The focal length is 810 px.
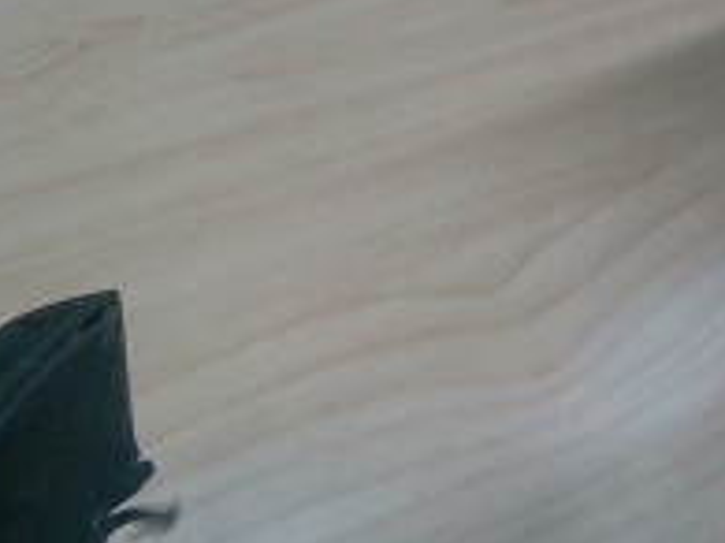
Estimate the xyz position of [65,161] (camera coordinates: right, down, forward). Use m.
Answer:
(-0.081, -0.030, 0.226)

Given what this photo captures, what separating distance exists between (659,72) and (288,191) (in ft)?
0.379

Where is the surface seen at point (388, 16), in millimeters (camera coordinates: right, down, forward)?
(9, -83, 268)

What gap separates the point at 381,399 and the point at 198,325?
0.150ft

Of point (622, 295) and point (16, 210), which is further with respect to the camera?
point (16, 210)

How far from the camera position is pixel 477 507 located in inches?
5.66

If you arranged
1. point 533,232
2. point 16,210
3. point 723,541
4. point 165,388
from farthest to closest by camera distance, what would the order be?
point 16,210
point 533,232
point 165,388
point 723,541

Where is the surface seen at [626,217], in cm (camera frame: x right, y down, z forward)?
(6.4, -1.3, 19.4)

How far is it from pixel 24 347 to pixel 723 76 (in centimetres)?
21.4

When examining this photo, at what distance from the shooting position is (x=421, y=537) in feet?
0.461

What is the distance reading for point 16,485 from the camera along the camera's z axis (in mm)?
73

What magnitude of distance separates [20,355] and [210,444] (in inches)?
3.19

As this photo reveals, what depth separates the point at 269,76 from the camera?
0.815ft

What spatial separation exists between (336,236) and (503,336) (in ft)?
0.164

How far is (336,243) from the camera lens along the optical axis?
195 millimetres

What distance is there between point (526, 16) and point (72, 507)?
22.5 cm

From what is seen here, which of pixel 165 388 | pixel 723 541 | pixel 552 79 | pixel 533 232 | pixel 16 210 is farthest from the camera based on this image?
pixel 552 79

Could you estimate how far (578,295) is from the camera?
0.178 metres

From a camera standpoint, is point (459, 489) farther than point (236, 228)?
No

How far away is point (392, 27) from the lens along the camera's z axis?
0.863 ft

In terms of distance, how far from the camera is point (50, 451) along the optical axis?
0.259 feet

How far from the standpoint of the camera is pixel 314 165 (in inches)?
8.55

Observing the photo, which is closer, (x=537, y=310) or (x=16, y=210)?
(x=537, y=310)
